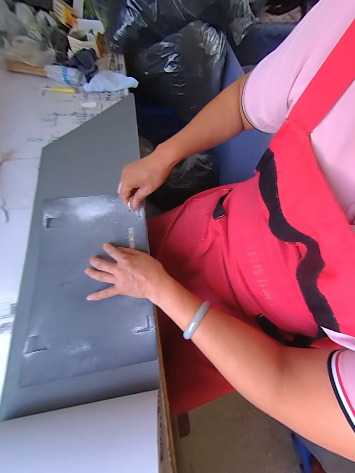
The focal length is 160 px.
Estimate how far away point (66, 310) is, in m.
0.33
